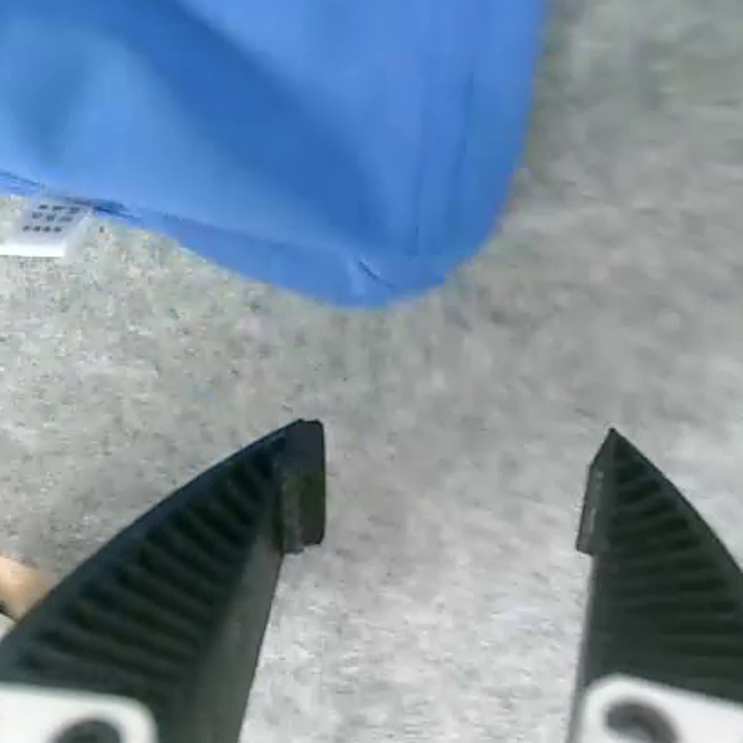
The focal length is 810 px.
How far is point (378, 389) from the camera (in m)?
0.200
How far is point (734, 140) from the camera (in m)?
0.158
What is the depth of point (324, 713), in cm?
27.0
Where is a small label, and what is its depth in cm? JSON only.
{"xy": [47, 223], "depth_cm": 18.3}
